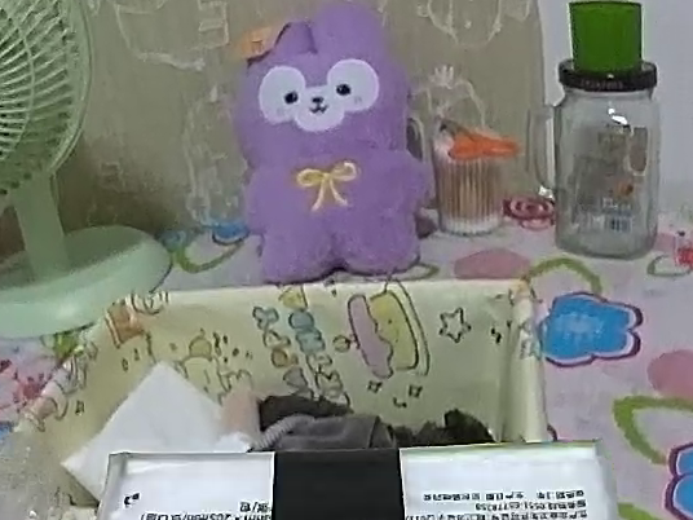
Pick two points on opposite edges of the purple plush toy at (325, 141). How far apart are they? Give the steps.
Physical size ≈ 12.4 cm
Edges: (242, 151), (405, 133)
Size in pixels = √((405 - 242)² + (151 - 133)²) = 164 px
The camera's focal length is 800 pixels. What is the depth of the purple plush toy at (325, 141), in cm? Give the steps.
Depth = focal length × physical size / size in pixels = 800 × 12.4 / 164 = 60.5 cm
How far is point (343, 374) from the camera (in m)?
0.363
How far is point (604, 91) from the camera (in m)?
0.503
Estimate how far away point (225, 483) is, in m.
0.108
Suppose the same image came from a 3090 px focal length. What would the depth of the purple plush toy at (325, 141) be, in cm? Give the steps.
Depth = focal length × physical size / size in pixels = 3090 × 12.4 / 164 = 233.6 cm
